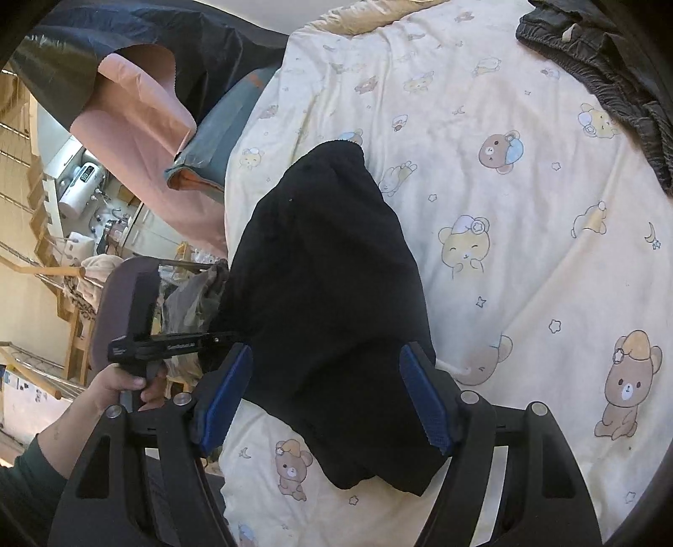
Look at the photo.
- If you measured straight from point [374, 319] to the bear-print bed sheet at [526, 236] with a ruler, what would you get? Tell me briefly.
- Just about 0.141 metres.
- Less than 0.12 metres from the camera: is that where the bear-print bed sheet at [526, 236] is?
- No.
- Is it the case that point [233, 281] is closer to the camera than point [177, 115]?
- Yes.
